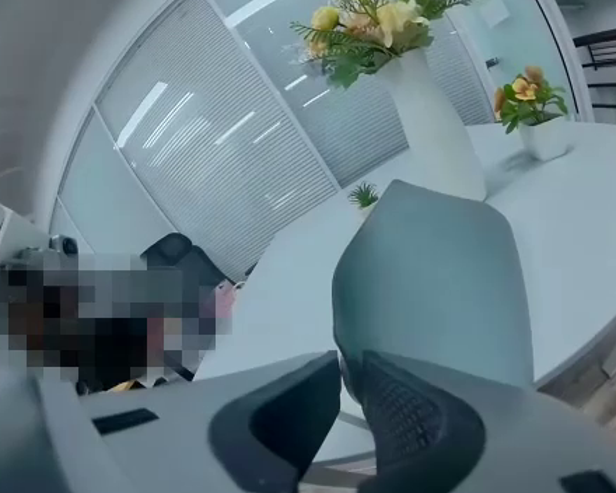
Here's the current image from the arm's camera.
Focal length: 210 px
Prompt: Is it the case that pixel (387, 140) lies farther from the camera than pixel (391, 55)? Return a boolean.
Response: True

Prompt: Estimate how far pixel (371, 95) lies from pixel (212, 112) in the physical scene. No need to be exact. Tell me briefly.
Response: It comes to 0.89 m.

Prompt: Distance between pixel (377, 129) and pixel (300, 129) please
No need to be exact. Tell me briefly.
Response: 0.42 m

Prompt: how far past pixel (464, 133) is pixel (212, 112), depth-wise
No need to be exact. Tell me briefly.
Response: 0.87 m farther.

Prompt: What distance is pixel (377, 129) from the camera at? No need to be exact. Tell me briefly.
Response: About 1.03 m from the camera.

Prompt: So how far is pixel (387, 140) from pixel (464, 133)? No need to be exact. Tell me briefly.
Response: I'd say 0.97 m.

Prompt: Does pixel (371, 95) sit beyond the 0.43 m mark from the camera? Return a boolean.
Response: True

